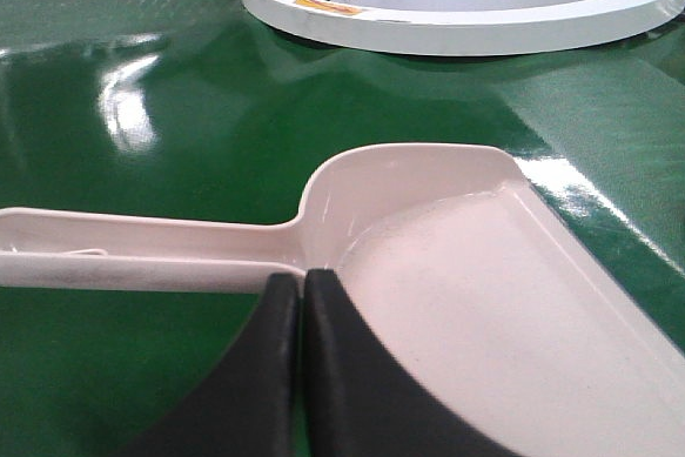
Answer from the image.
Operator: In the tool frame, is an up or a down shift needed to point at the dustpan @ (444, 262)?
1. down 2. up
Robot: 1
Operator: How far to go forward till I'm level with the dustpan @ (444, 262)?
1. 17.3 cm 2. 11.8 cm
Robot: 1
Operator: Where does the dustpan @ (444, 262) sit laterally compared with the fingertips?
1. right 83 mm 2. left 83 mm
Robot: 1
